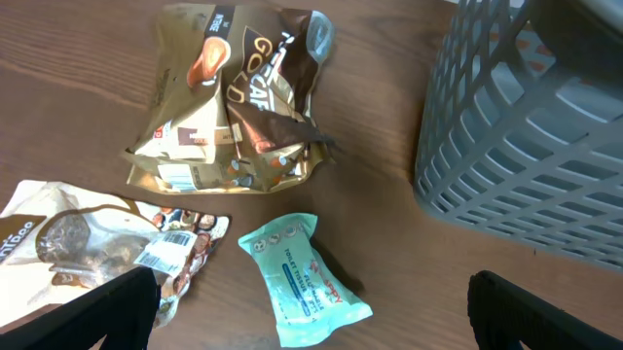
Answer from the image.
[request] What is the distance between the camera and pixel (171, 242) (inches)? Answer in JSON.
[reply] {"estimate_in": 12.0}
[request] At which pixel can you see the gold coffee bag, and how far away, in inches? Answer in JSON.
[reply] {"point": [234, 97], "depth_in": 12.0}
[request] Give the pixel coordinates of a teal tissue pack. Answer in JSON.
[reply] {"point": [303, 282]}
